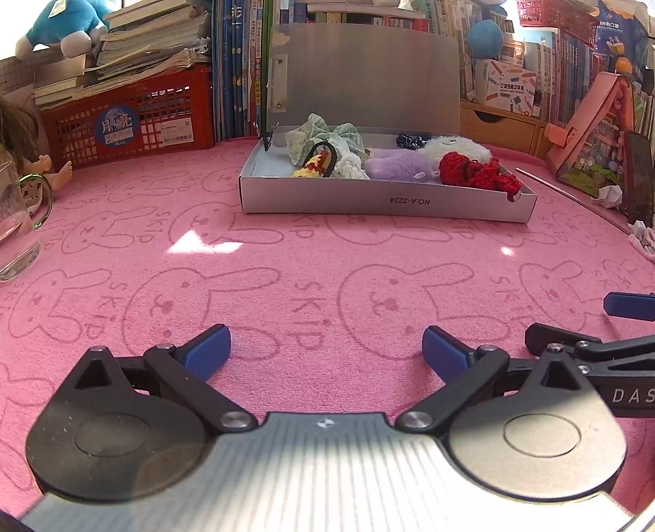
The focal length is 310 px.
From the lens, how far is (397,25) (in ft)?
1.350

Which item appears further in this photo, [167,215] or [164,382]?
[167,215]

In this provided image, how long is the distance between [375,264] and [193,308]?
12.9cm

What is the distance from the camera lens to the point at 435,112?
1.461 feet

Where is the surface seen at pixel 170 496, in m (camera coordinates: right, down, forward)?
(-0.027, 0.041, 0.035)

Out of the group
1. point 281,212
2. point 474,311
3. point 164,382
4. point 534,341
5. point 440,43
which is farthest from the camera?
point 440,43

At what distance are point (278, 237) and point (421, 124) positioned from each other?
13.80 inches

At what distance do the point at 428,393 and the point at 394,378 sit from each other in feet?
0.063

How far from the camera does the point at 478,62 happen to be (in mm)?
458

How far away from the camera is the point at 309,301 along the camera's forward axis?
0.613ft

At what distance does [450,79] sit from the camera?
1.395 feet

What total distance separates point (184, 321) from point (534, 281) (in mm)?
257

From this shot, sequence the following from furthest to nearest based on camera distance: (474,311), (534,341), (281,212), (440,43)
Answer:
(440,43) → (281,212) → (474,311) → (534,341)

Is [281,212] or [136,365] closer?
[136,365]

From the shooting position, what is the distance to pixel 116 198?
1.010 feet

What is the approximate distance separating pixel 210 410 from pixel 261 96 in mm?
497

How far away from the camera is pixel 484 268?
8.60 inches

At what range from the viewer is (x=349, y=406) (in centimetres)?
13.0

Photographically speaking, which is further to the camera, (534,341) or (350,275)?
(350,275)

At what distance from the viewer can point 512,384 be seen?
8.6 cm

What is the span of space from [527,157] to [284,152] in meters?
0.465

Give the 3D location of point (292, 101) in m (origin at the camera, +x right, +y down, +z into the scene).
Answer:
(-0.054, -0.245, 0.435)

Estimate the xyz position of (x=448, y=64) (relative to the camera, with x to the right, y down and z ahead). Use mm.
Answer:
(207, -329, 416)
